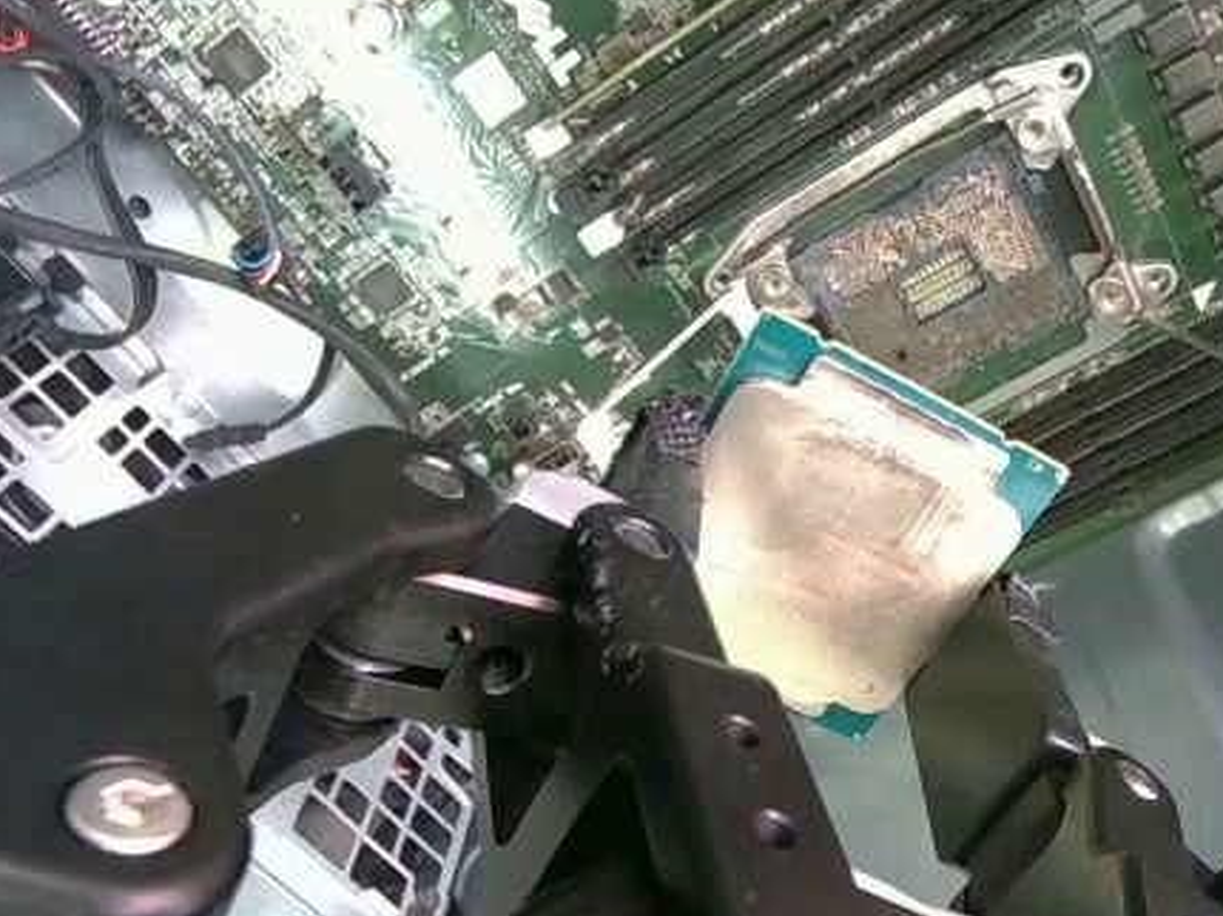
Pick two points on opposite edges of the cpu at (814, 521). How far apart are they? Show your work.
True size ≈ 3.9 cm
Endpoints: (700, 457), (965, 607)
Size in pixels = sqrt((965 - 700)^2 + (607 - 457)^2) = 305 px
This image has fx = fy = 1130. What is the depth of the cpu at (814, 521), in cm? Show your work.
Distance from the camera = focal length * true size / size in pixels = 1130 * 3.9 / 305 = 14.4 cm
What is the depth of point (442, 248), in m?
0.281
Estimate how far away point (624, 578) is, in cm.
10.6
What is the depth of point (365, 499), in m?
0.098
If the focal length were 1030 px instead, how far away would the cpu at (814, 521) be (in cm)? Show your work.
Distance from the camera = focal length * true size / size in pixels = 1030 * 3.9 / 305 = 13.2 cm
